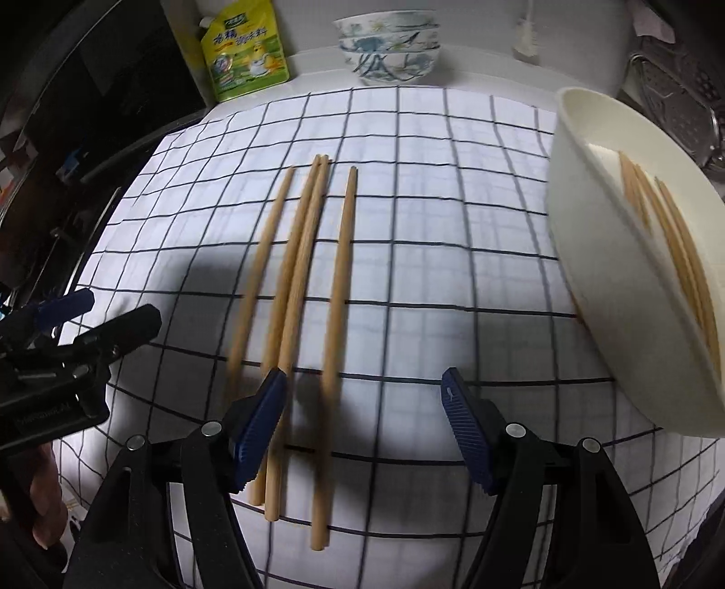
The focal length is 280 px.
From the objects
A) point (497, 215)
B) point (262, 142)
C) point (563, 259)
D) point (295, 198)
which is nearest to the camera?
point (563, 259)

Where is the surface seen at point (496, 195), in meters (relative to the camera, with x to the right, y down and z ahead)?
(0.095, -0.081, 0.173)

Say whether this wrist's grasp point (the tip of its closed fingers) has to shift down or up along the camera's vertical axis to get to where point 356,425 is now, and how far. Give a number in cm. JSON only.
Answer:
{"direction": "down", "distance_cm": 1.9}

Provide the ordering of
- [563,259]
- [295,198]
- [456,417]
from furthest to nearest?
1. [295,198]
2. [563,259]
3. [456,417]

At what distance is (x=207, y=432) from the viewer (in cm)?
7.0

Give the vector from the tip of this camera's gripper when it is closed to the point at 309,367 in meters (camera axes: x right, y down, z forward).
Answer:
(-0.028, -0.007, 0.008)

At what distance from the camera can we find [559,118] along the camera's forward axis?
0.100 m

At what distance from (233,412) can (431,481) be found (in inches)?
3.64

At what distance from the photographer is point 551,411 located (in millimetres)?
115

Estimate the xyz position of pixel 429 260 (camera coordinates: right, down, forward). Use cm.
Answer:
(3.7, -2.8, 15.6)

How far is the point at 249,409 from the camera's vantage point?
0.085 m

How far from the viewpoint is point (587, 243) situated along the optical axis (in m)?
0.101

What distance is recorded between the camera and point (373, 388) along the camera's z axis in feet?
0.428

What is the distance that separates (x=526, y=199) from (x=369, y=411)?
18.1 cm

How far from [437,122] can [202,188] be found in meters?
0.226

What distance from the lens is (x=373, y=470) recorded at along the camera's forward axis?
0.375 ft

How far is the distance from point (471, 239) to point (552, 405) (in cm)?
10.8

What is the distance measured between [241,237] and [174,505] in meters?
0.186

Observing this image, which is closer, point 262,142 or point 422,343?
point 422,343

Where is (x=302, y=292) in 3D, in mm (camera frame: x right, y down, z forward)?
(-34, -9, 154)

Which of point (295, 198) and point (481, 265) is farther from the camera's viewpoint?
point (295, 198)

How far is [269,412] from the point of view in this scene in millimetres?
94

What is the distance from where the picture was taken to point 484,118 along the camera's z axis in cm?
20.6

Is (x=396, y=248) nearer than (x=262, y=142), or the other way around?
(x=396, y=248)

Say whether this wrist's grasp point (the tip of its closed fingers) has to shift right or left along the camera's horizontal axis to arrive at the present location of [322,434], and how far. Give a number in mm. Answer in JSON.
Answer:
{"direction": "left", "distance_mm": 21}

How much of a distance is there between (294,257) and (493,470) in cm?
14.9

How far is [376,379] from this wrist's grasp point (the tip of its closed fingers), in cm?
0.6
